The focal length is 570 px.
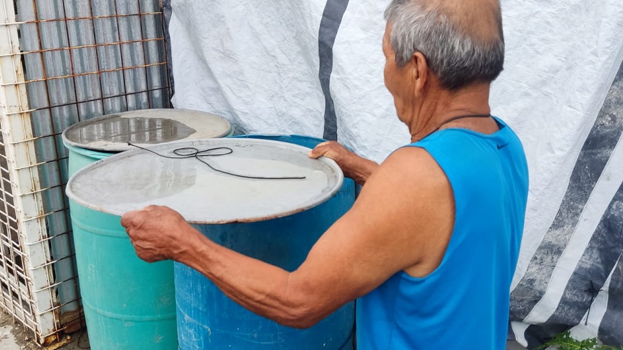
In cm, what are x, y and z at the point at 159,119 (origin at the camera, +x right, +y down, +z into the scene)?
(-74, -27, 272)

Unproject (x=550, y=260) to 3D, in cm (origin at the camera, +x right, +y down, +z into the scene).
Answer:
(89, 32, 212)

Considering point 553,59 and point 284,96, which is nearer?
point 553,59

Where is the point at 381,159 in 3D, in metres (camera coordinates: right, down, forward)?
(0.28, -0.06, 2.29)

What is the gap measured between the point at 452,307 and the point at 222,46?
1940 millimetres

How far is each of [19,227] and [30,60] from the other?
0.81 meters

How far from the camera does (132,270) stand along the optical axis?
238cm

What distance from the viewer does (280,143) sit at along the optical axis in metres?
2.08

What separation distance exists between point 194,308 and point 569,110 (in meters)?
1.46

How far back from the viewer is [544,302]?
217 cm

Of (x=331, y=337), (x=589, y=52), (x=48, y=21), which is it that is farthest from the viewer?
(x=48, y=21)

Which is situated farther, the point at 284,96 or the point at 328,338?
the point at 284,96

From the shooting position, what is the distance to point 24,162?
101 inches

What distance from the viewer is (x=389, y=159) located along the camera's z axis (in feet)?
3.79

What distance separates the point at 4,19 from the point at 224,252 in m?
1.79

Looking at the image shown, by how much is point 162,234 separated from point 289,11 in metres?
1.47

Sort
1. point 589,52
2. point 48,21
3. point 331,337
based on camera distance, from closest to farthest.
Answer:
point 589,52
point 331,337
point 48,21

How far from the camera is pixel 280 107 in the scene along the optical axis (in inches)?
104

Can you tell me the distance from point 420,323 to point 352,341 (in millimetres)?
1243

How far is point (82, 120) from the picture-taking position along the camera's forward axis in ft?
8.96

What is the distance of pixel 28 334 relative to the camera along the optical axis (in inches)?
119

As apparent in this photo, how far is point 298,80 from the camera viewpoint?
2549mm
